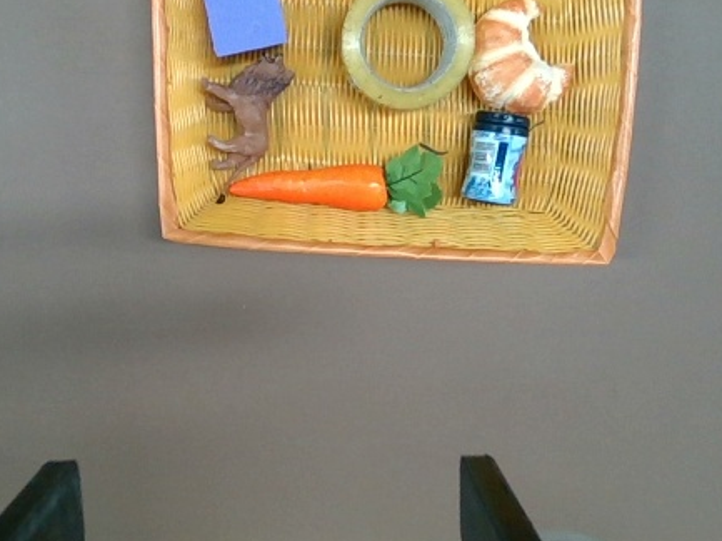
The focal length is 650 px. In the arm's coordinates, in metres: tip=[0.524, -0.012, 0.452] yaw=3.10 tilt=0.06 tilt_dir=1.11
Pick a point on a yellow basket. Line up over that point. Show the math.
Yellow basket: at (164, 62)
Going straight down, the gripper lands at: (309, 221)
Gap right in the picture ≈ -0.114 m
Gap up in the picture ≈ 0.136 m
Picture right, in the arm's axes = (cos(yaw), sin(yaw)) = (cos(3.10), sin(3.10)) = (-0.999, 0.042)
Picture up, in the arm's axes = (-sin(yaw), cos(yaw)) = (-0.042, -0.999)
Move = gap right × picture right + gap up × picture up = -0.114 × (-0.999, 0.042) + 0.136 × (-0.042, -0.999) = (0.108, -0.141) m
Target = tip + move = (0.524, -0.012) + (0.108, -0.141) = (0.632, -0.153) m
Distance to move = √(0.108² + (-0.141)²) = 0.178 m
Lined up before moving (within 0.02 m)? 0.178 ≥ 0.02, so no
